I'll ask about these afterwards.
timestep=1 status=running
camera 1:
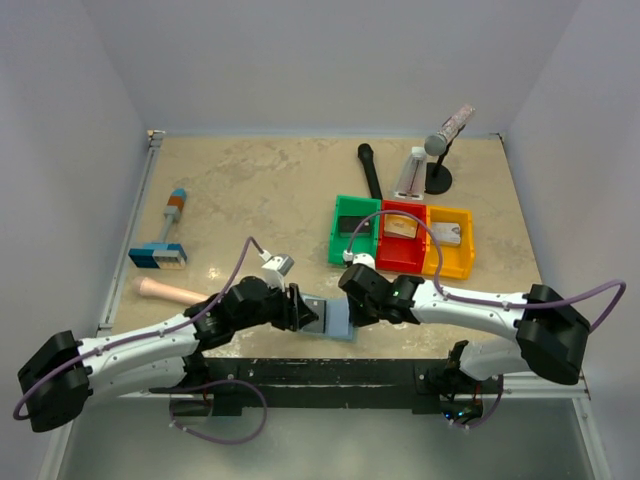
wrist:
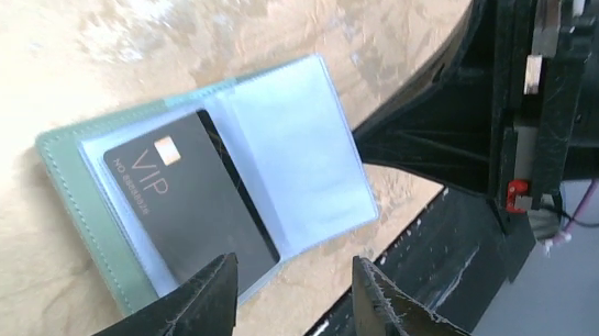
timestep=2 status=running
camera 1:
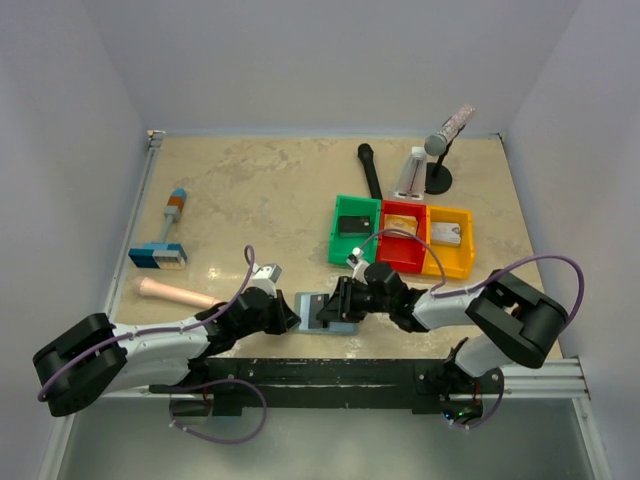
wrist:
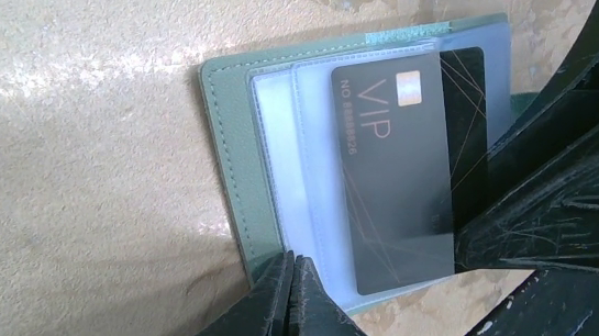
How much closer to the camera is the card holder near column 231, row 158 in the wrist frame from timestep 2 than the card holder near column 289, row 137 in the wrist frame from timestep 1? 8.7 centimeters
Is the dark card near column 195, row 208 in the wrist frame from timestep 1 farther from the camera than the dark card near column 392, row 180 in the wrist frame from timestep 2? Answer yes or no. yes
